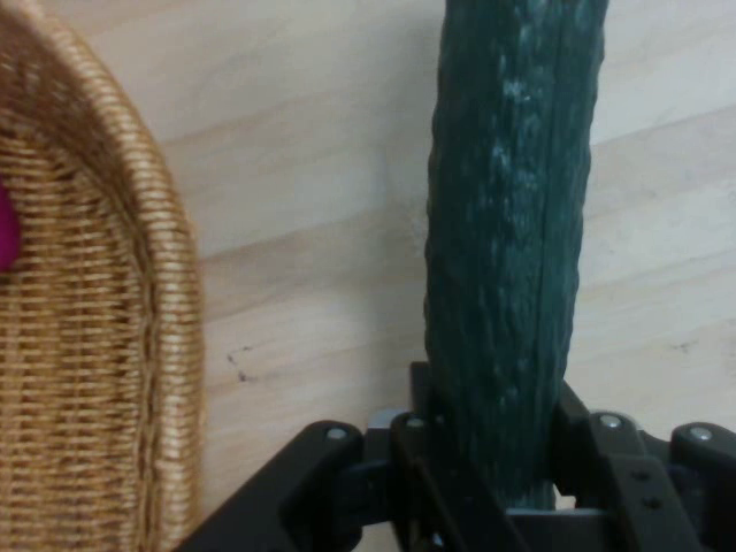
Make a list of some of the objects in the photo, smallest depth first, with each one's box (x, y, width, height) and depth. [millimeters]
1. magenta object: [0, 178, 21, 92]; 248 mm
2. brown wicker basket: [0, 0, 202, 552]; 266 mm

